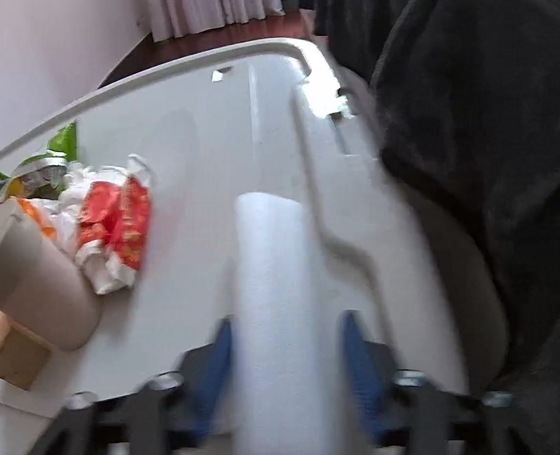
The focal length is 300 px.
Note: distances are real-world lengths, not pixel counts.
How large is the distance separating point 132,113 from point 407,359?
32.2 centimetres

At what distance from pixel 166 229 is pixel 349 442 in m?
0.148

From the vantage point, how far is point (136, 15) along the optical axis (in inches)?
55.28

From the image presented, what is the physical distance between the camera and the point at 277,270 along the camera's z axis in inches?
4.88

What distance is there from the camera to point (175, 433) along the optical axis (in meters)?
0.058

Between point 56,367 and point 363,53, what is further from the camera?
point 363,53

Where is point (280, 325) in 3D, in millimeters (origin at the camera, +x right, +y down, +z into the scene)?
(0, 37, 109)

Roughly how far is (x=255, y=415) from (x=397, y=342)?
2.44 inches

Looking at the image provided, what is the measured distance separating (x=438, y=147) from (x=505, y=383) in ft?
0.425

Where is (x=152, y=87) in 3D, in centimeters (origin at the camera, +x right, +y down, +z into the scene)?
(-14.9, -16.6, 30.6)

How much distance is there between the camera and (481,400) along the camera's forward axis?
60 millimetres

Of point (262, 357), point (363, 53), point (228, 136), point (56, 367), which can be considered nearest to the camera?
point (262, 357)

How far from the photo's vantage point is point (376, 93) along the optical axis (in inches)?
7.04

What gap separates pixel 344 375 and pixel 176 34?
6.804 feet

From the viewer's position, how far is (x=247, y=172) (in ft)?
0.625

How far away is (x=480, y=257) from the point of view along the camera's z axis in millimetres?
160

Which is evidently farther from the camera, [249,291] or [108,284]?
[108,284]

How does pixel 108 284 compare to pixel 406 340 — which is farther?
pixel 108 284

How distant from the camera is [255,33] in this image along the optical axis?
143.3 cm

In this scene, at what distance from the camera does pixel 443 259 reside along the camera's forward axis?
0.524 ft

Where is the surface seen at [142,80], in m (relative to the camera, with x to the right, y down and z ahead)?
(-0.172, -0.187, 0.321)

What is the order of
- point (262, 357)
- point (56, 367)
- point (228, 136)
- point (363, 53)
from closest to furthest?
point (262, 357), point (56, 367), point (228, 136), point (363, 53)

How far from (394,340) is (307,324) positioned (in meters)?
0.036
